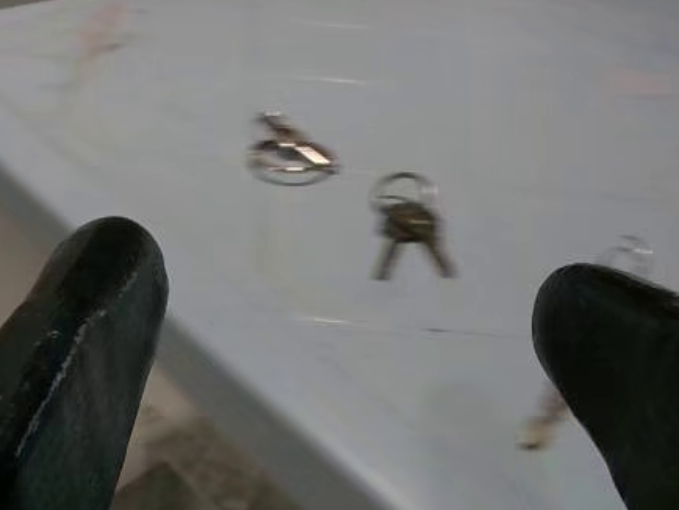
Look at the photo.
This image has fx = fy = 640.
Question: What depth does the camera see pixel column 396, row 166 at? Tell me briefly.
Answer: 35.2 cm.

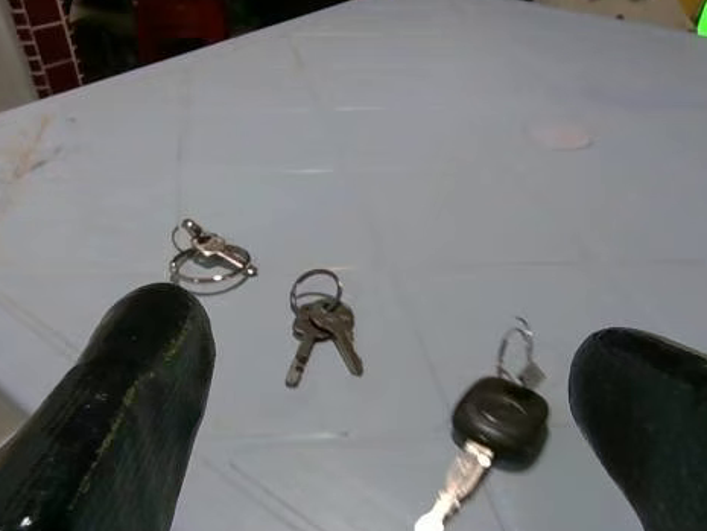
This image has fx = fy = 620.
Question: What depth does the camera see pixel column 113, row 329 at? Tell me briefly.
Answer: 8.7 cm.

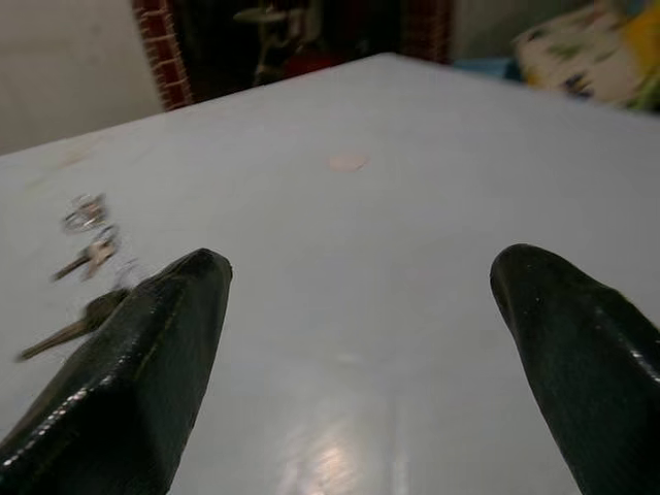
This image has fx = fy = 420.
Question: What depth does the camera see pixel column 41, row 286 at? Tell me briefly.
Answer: 35.6 cm.

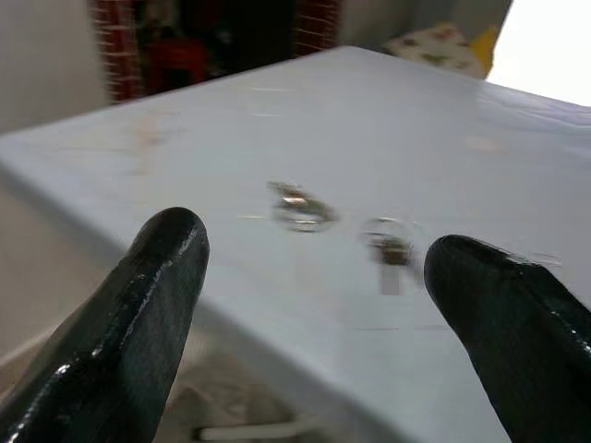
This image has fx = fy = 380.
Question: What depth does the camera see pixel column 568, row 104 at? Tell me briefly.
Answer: 83.0 cm.

